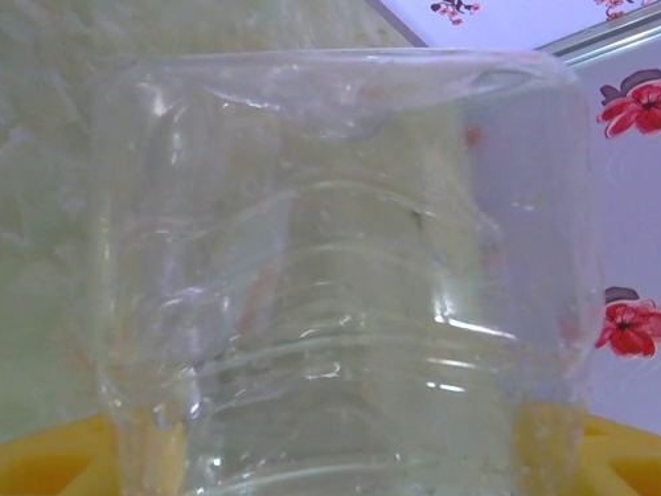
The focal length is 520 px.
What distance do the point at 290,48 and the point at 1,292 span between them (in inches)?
10.86

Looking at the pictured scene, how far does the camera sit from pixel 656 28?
62.2cm

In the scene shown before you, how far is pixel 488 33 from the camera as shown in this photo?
2.119ft

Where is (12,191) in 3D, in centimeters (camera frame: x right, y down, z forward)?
(-13.2, -2.4, 21.6)

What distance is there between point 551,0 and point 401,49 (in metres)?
0.196

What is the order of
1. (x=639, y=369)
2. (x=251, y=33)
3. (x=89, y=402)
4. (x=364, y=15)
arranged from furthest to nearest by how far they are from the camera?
(x=639, y=369) → (x=364, y=15) → (x=251, y=33) → (x=89, y=402)

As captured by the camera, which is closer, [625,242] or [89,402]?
[89,402]

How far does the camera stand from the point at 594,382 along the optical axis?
637 mm

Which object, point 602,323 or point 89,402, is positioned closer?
point 89,402

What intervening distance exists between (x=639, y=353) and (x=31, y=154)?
654 mm

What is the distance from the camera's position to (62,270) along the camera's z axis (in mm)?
227

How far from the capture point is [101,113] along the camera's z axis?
25.4 cm

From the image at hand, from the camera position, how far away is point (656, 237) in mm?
616

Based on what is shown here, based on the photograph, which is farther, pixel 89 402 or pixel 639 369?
pixel 639 369

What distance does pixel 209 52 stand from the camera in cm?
32.5

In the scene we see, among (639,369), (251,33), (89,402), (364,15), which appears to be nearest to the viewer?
(89,402)

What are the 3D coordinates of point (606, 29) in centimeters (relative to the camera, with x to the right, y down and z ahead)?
(35.4, -28.0, 64.6)

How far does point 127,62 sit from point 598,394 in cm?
63.2

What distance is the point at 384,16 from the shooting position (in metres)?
0.559

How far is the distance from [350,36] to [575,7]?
319mm

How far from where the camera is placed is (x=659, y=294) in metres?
0.608

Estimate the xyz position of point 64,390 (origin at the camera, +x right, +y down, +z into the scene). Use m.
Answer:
(-0.110, 0.059, 0.218)
